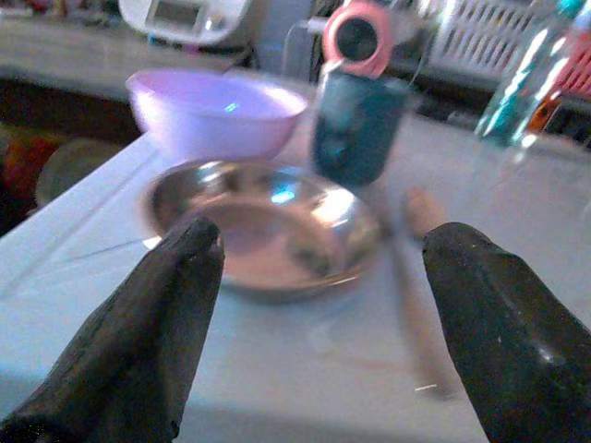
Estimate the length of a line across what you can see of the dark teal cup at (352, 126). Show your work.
Physical size ≈ 7.0 cm
Endpoints: (316, 113), (392, 142)
Size in pixels = √((392 − 316)² + (142 − 113)²) = 81 px
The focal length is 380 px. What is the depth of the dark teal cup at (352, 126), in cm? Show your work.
Distance = focal length × physical size ÷ size in pixels = 380 × 7.0 ÷ 81 = 32.8 cm
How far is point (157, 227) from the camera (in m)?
0.19
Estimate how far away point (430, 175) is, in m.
0.42
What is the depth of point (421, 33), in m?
0.73
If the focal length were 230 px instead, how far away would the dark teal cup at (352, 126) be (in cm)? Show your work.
Distance = focal length × physical size ÷ size in pixels = 230 × 7.0 ÷ 81 = 19.9 cm
